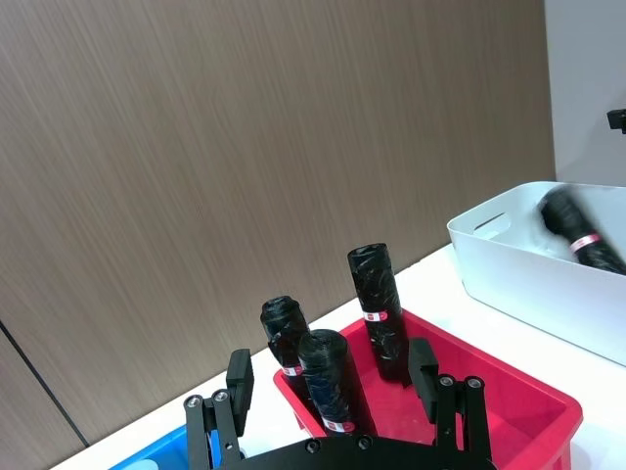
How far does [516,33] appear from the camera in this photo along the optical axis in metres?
0.72

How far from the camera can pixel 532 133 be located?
796 mm

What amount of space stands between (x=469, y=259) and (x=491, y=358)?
0.626 feet

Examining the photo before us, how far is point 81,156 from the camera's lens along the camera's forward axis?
457mm

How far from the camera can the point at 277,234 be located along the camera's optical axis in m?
0.59

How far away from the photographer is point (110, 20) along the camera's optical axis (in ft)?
1.47

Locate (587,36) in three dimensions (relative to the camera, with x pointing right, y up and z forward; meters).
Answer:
(0.495, 0.351, 0.694)

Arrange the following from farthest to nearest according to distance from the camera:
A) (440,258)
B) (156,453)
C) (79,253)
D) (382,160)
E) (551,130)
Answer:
(551,130)
(440,258)
(382,160)
(79,253)
(156,453)

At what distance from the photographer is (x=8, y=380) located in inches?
18.09

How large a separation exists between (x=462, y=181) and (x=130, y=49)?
1.927 ft

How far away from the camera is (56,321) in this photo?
472 millimetres

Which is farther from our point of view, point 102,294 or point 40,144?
point 102,294

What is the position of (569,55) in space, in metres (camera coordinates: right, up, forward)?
(0.487, 0.333, 0.729)

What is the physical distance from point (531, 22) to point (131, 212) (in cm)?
78.9

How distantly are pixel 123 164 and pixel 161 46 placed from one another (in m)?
0.15

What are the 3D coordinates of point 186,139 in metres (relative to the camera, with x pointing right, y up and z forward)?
(-0.169, 0.118, 0.506)

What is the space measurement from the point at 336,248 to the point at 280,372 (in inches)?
10.16

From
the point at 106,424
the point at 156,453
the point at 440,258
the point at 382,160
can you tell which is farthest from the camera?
the point at 440,258

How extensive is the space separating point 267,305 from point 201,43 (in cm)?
34.6

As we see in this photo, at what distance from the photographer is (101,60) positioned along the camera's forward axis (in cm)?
45.0

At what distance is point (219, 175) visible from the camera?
53.3cm

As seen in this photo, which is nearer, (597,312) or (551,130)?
(597,312)

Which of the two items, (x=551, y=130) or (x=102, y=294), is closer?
(x=102, y=294)
